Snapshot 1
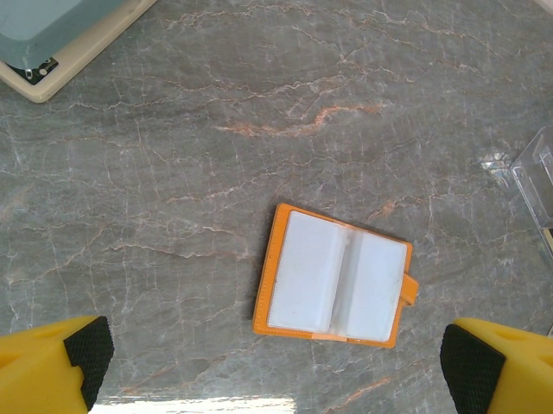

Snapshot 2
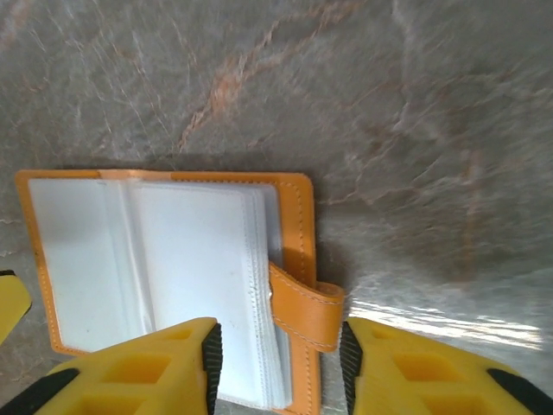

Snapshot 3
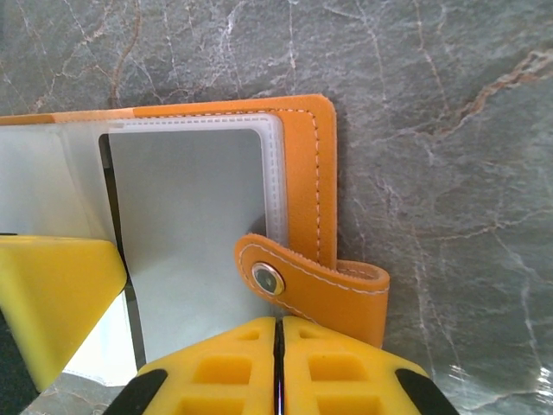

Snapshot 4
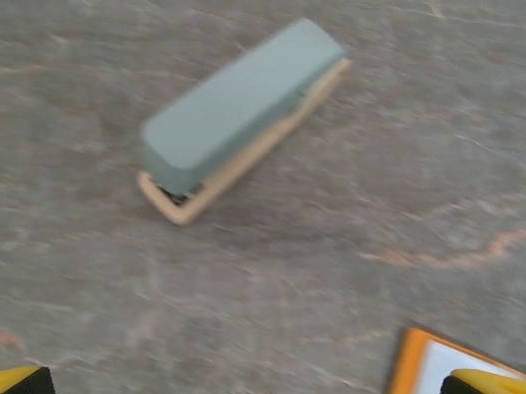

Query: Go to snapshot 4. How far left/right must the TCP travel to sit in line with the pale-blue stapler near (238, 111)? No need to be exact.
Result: 5 mm left
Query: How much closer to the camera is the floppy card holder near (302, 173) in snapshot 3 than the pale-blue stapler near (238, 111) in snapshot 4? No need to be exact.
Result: 121 mm
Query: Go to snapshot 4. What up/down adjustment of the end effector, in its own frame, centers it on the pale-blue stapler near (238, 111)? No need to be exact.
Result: 44 mm up
